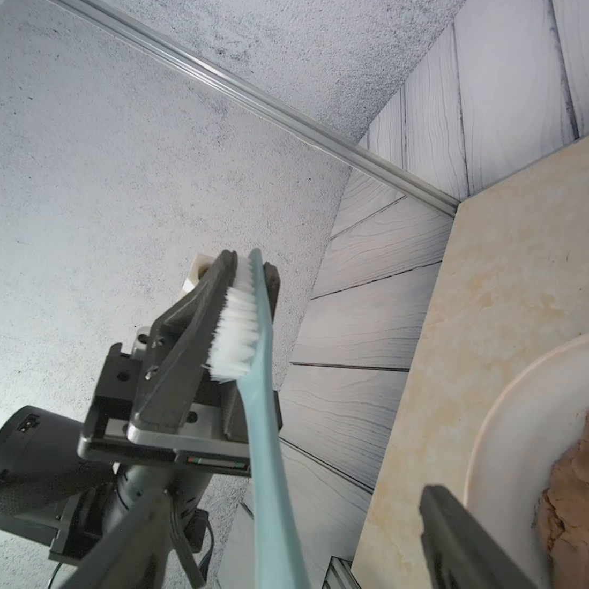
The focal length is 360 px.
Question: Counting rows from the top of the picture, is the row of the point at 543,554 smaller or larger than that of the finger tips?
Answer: Larger

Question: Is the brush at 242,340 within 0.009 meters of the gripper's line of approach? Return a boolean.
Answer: False

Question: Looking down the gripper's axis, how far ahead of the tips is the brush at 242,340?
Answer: Roughly 0.065 meters

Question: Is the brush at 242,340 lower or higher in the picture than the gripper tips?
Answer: Higher

